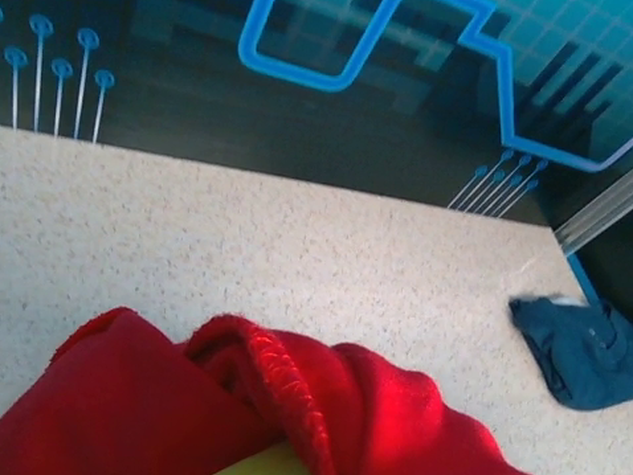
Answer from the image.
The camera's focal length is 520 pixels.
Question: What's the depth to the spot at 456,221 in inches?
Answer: About 31.0 inches from the camera.

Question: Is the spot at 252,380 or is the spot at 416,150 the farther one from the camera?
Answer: The spot at 416,150 is further away.

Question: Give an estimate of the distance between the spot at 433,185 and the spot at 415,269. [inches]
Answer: Straight line: 5.5 inches.

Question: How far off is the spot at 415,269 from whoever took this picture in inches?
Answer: I'd estimate 26.9 inches.

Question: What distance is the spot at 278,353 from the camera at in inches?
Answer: I'd estimate 3.3 inches.

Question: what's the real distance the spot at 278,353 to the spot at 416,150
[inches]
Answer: 24.7 inches or so.

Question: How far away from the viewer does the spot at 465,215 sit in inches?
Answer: That's 31.9 inches.

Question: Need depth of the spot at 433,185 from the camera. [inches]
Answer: It's roughly 29.4 inches from the lens.

